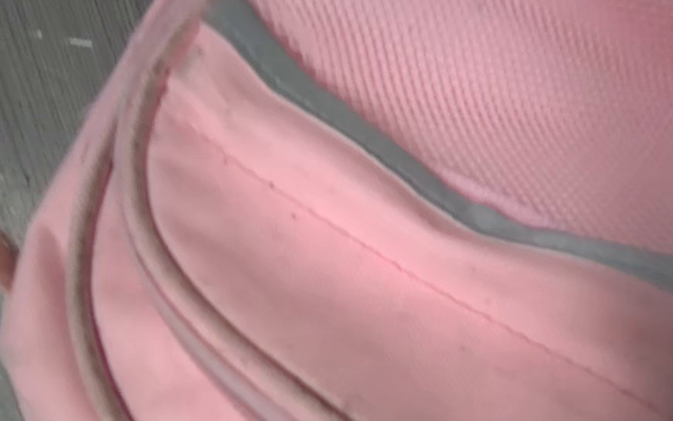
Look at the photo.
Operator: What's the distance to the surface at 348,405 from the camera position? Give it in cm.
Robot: The depth is 8.5 centimeters.
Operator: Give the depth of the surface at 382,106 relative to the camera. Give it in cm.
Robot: About 9.7 centimeters from the camera.
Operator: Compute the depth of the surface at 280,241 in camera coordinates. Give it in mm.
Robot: 94 millimeters from the camera.
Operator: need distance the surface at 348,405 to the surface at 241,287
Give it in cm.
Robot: It's about 2.7 centimeters.
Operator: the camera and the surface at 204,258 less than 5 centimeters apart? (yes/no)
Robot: No.
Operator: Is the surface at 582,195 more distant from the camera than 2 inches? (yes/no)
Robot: Yes.
